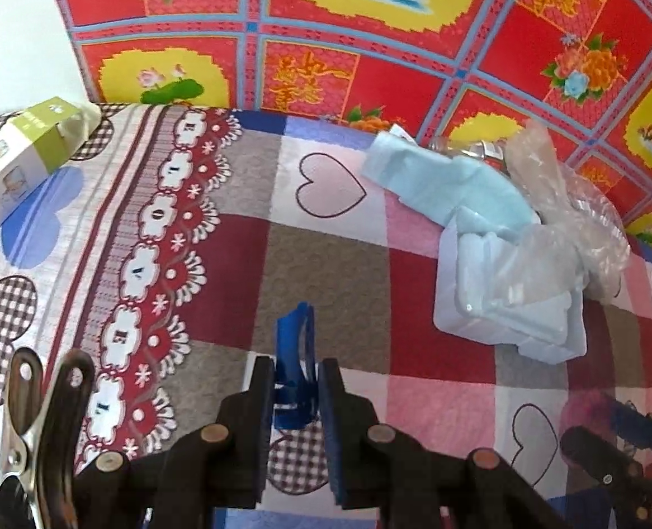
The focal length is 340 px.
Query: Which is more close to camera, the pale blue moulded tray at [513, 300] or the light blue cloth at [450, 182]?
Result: the pale blue moulded tray
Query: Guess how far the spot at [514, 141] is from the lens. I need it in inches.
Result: 8.2 inches
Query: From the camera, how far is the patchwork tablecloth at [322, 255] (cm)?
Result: 19.9 centimeters
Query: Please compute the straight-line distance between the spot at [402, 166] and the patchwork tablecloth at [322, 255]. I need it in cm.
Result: 7.0 centimeters
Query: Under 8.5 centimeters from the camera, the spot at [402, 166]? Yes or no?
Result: no
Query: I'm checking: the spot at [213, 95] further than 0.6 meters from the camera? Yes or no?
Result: no
